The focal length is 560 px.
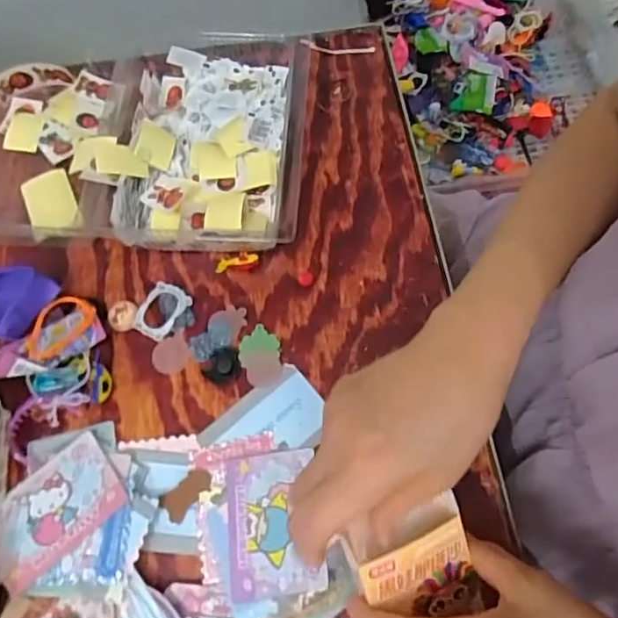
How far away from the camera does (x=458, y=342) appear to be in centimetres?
28.4

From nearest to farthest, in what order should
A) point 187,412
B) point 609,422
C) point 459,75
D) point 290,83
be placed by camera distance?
1. point 609,422
2. point 187,412
3. point 290,83
4. point 459,75

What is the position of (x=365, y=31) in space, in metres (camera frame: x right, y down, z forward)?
(0.058, -0.283, 0.542)

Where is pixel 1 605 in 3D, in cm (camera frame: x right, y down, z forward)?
(-19.8, 19.0, 41.9)

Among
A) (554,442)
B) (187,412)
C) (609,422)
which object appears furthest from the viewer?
(187,412)

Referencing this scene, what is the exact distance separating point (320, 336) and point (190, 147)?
20.2 centimetres

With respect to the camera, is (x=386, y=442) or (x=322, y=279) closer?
(x=386, y=442)

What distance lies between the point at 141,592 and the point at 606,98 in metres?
0.449

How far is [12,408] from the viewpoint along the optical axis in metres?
0.453

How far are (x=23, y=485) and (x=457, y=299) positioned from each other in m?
0.335

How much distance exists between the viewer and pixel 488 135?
0.820 metres

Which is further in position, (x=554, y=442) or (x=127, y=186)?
(x=127, y=186)

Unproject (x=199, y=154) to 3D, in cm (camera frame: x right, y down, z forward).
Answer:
(-9.2, -13.3, 48.1)

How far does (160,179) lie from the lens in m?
0.472

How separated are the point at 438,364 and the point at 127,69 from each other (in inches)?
17.19

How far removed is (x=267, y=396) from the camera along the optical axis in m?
0.443

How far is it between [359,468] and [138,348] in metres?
0.253

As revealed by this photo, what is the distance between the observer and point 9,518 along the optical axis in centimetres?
43.2

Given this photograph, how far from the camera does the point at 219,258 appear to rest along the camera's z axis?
1.574 ft

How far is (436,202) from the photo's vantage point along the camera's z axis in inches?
24.07

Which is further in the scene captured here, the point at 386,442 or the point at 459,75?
the point at 459,75

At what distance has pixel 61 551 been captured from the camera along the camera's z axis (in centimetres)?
41.5

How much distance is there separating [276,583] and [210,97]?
39.2 centimetres
